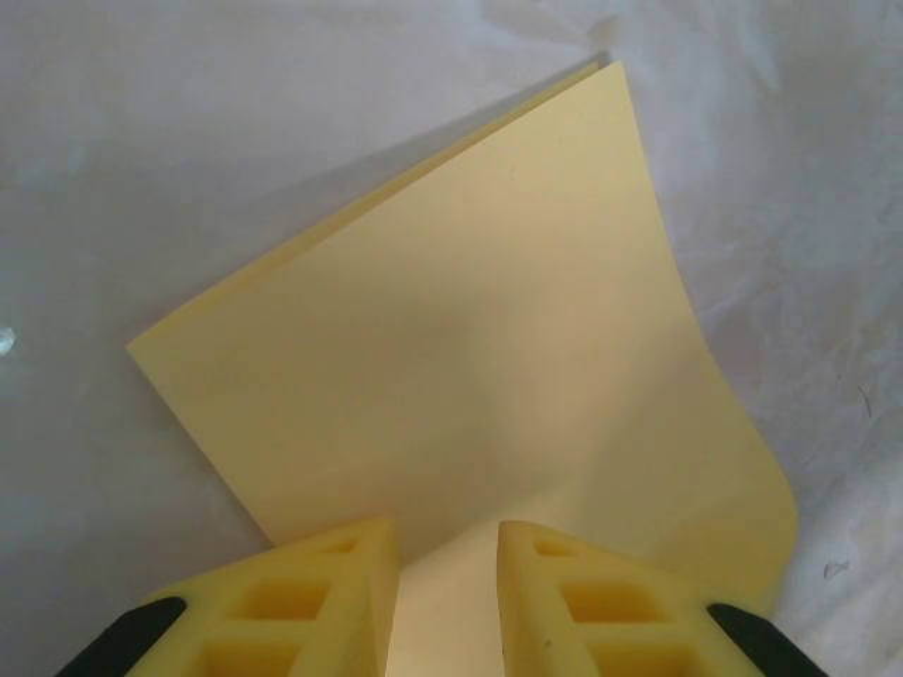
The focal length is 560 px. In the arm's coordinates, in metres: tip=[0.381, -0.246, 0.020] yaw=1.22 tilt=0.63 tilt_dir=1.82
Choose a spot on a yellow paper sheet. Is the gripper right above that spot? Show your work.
Yellow paper sheet: at (474, 351)
Going straight down, the gripper lands at: (431, 533)
Offset right in the image ~ 0.008 m
Offset up in the image ~ 0.032 m
Image right, in the arm's axes = (cos(yaw), sin(yaw)) = (cos(1.22), sin(1.22)) = (0.344, 0.939)
Image up, in the arm's axes = (-sin(yaw), cos(yaw)) = (-0.939, 0.344)
Move = offset right * image right + offset up * image up = 0.008 * (0.344, 0.939) + 0.032 * (-0.939, 0.344) = (-0.027, 0.019) m
Goal = tip + move = (0.381, -0.246) + (-0.027, 0.019) = (0.354, -0.227) m
Distance to move = sqrt((-0.027)**2 + 0.019**2) = 0.033 m
Lined up (within 0.02 m)? 0.033 >= 0.02, so no
